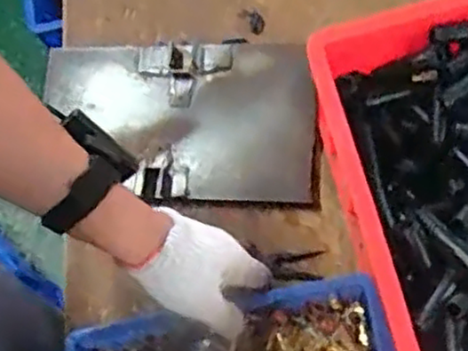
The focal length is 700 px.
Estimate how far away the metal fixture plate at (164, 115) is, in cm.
76.3
